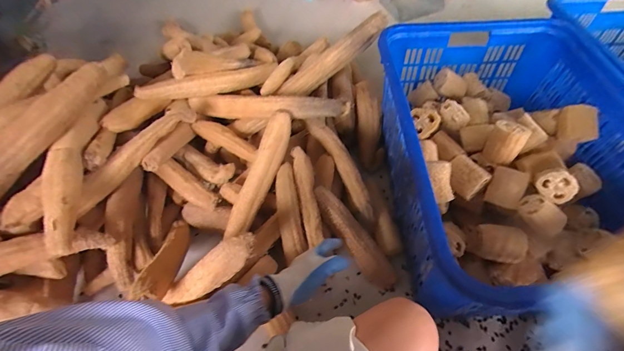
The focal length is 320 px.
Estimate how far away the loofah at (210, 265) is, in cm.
71.2
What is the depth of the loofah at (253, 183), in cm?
84.3
